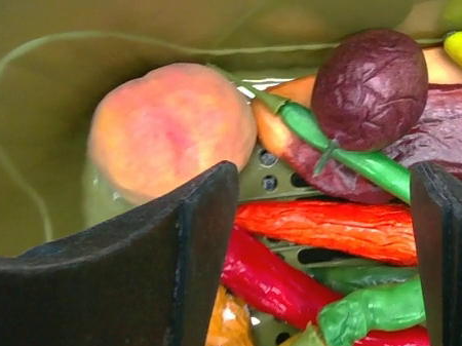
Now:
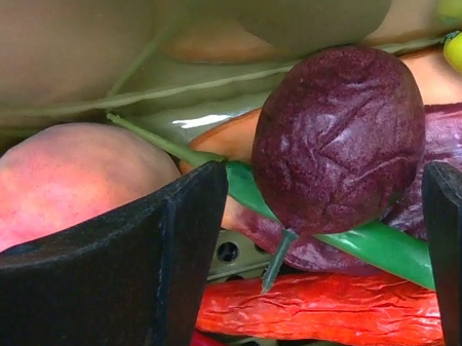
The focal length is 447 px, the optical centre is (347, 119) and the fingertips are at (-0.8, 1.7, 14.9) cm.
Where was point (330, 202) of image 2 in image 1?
[365, 119]
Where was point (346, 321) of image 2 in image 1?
[356, 233]
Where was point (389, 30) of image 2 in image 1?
[409, 27]
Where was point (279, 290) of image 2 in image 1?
[309, 207]
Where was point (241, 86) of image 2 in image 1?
[299, 58]
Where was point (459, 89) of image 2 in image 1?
[452, 75]
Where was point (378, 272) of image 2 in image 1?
[383, 199]
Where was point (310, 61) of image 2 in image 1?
[358, 35]
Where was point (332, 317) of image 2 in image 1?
[345, 229]
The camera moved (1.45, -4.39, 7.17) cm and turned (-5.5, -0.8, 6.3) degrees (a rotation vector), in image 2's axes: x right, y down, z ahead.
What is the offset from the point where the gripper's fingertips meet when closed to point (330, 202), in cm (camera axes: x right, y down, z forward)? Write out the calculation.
Same point in image 1: (365, 119)
Lens distortion: small
Corrected for the turn = (365, 119) rotated by (5.5, 0.8, -6.3) degrees = (369, 74)
Parallax in y = 74 - 202 = -128 px
Pixels from centre = 74 - 119 = -45 px
Depth = (focal length · move down - pixels from centre · move ahead) / parallax = (447 · (-4.39) - (-45) · 7.17) / (-128) = (-1962.33 - (-322.65)) / (-128) = -1639.68 / (-128) = 12.8 cm
Right of the camera = (x - centre x) · depth / focal length = (330 - 347) · 12.8 / 447 = -0.5 cm
Down from the camera = (y - centre y) · depth / focal length = (202 - 119) · 12.8 / 447 = 2.4 cm
From the fingertips = (right, down, depth) - fingertips = (-0.5, 2.4, 12.8) - (-0.8, 1.7, 14.9) = (0.3, 0.7, -2.1) cm
Between the fingers? maybe
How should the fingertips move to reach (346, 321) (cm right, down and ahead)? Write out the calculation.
Same point in image 1: (356, 233)
Lens distortion: small
Corrected for the turn = (356, 233) rotated by (5.5, 0.8, -6.3) degrees = (372, 186)
Parallax in y = 186 - 321 = -135 px
Pixels from centre = 186 - 119 = 67 px
Depth = (focal length · move down - pixels from centre · move ahead) / parallax = (447 · (-4.39) - 67 · 7.17) / (-135) = (-1962.33 - 480.39) / (-135) = -2442.72 / (-135) = 18.1 cm
Right of the camera = (x - centre x) · depth / focal length = (346 - 347) · 18.1 / 447 = 0.0 cm
Down from the camera = (y - centre y) · depth / focal length = (321 - 119) · 18.1 / 447 = 8.2 cm
From the fingertips = (right, down, depth) - fingertips = (0.0, 8.2, 18.1) - (-0.8, 1.7, 14.9) = (0.8, 6.5, 3.2) cm
Between the fingers? no
